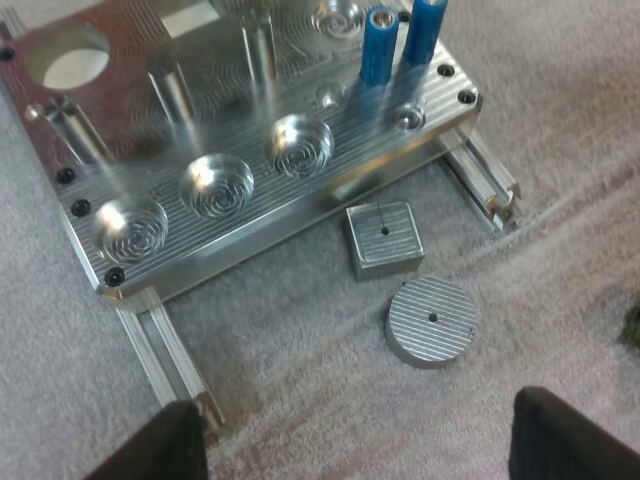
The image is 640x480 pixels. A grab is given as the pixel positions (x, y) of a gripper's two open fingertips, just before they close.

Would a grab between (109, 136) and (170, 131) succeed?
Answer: No

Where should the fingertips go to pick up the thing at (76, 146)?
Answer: [[52, 138], [113, 135]]

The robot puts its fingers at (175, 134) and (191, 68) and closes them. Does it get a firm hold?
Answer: Yes

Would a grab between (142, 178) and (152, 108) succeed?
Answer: No

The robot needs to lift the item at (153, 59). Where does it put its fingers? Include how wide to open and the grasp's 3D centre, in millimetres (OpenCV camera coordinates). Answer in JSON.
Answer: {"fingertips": [[133, 88], [217, 110]], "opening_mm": 49, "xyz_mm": [-88, -85, 341]}

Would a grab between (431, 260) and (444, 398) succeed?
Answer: No

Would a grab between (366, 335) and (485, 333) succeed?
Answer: Yes

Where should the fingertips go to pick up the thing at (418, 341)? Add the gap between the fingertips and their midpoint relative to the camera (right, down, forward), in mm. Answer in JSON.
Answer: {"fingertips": [[375, 295], [479, 361]], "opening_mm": 71, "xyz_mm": [56, 45, 360]}

